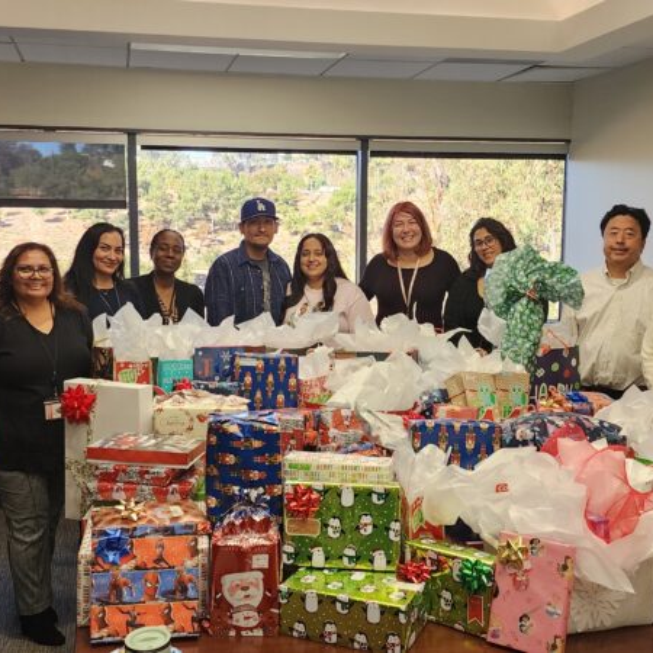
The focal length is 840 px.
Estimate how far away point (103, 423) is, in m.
2.209
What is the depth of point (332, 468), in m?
1.737
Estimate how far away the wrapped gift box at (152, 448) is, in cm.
185.4
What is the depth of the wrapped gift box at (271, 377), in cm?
249.0
